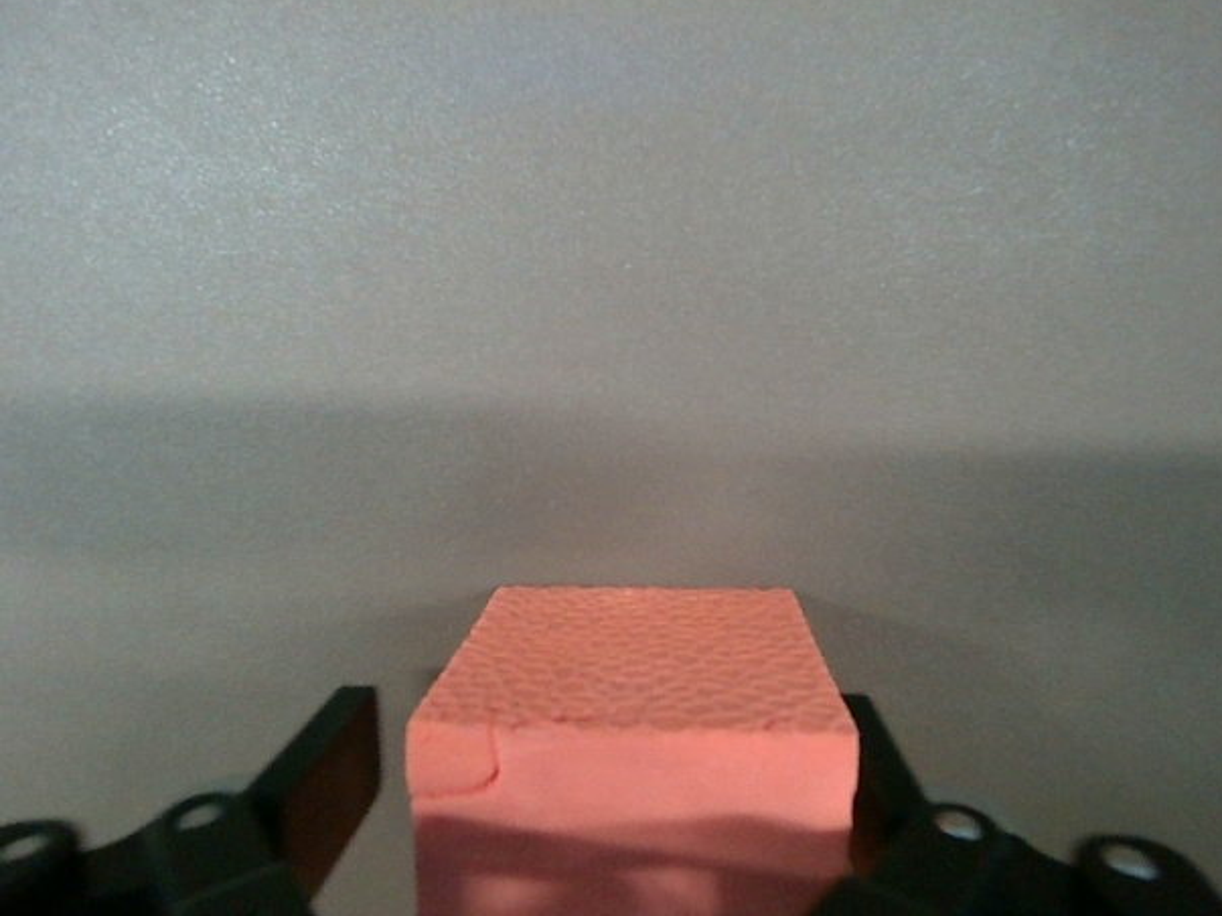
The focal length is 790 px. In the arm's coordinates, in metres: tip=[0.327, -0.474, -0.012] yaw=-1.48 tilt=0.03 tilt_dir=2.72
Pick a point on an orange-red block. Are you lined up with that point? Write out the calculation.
Orange-red block: pixel (633, 726)
Spot straight below the gripper: (605, 735)
Offset right in the picture ≈ 0.010 m
Offset up in the picture ≈ 0.032 m
Picture right, in the arm's axes = (cos(yaw), sin(yaw)) = (cos(-1.48), sin(-1.48)) = (0.091, -0.996)
Picture up, in the arm's axes = (-sin(yaw), cos(yaw)) = (0.996, 0.091)
Move = offset right × picture right + offset up × picture up = 0.010 × (0.091, -0.996) + 0.032 × (0.996, 0.091) = (0.033, -0.007) m
Goal = tip + move = (0.327, -0.474) + (0.033, -0.007) = (0.360, -0.481) m
Distance to move = √(0.033² + (-0.007)²) = 0.034 m
Lined up (within 0.02 m)? 0.034 ≥ 0.02, so no
